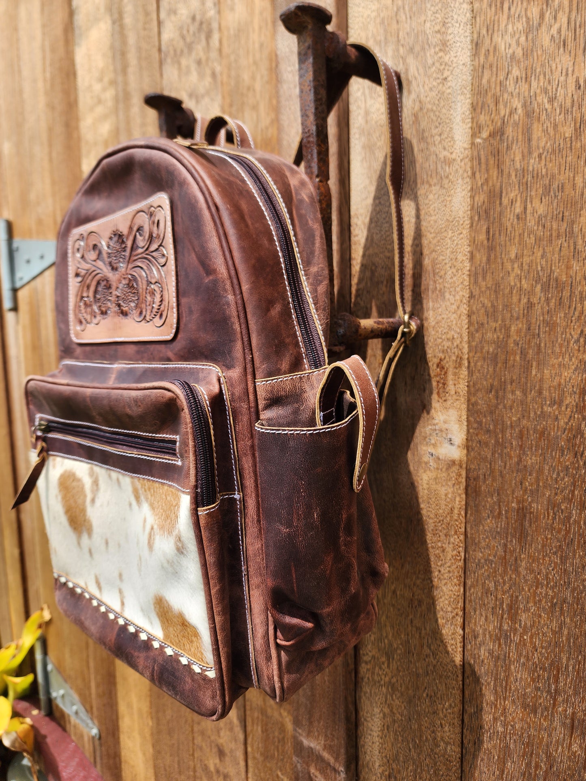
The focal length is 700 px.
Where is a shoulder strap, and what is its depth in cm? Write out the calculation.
Position in the image: (395, 212)
Opposite edges: (367, 46), (383, 405)
Apparent size = √((383 - 367)² + (405 - 46)²) = 359 px
True size ≈ 25.1 cm
Depth = focal length · true size / apparent size = 700 · 25.1 / 359 = 48.9 cm
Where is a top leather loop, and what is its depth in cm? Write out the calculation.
Position in the image: (234, 127)
Opposite edges: (205, 127), (253, 141)
Apparent size = √((253 - 205)² + (141 - 127)²) = 50 px
True size ≈ 4.0 cm
Depth = focal length · true size / apparent size = 700 · 4.0 / 50 = 56.0 cm
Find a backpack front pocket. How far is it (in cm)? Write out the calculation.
Position in the image: (137, 525)
Opposite edges: (97, 387), (202, 713)
Apparent size = √((202 - 97)² + (713 - 387)²) = 342 px
True size ≈ 23.7 cm
Depth = focal length · true size / apparent size = 700 · 23.7 / 342 = 48.5 cm
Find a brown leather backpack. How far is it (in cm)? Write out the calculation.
Position in the image: (208, 419)
Opposite edges: (208, 129), (222, 715)
Apparent size = √((222 - 208)² + (715 - 129)²) = 586 px
True size ≈ 38.2 cm
Depth = focal length · true size / apparent size = 700 · 38.2 / 586 = 45.6 cm
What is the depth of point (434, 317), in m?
0.513
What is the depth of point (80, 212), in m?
0.583
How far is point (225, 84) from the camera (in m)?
0.639
